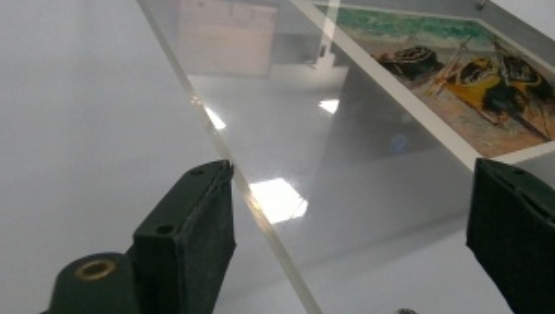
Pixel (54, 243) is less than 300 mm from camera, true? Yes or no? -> yes
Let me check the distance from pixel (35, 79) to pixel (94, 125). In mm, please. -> 28 mm
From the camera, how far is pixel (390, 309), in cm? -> 14.4 cm
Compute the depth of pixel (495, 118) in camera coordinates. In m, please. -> 0.171 m
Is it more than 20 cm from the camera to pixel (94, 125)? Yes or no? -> no
